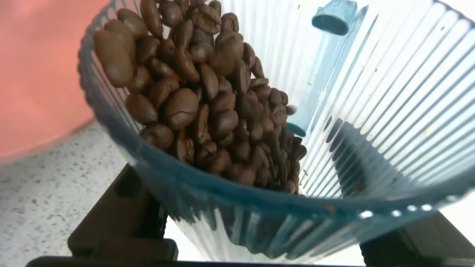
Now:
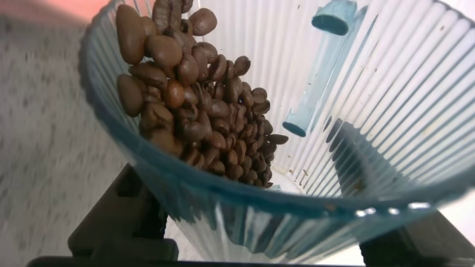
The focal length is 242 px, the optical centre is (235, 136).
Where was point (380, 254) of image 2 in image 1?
on the gripper
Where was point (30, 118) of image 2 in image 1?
out of view
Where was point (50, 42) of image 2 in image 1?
out of view
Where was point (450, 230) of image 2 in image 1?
on the gripper
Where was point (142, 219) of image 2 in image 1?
on the gripper
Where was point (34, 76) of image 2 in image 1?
out of view
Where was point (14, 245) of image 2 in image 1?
out of view
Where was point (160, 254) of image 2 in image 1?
on the gripper
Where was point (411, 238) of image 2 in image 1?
on the gripper
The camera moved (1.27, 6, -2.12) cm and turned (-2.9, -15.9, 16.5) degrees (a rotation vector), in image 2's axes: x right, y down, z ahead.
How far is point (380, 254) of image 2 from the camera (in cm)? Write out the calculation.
Match in image 1: it moves with the camera, so can't triangulate
Depth ≈ 7.6 cm
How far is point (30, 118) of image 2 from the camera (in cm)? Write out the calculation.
Match in image 1: out of view, so can't triangulate
Depth ≈ 12.9 cm
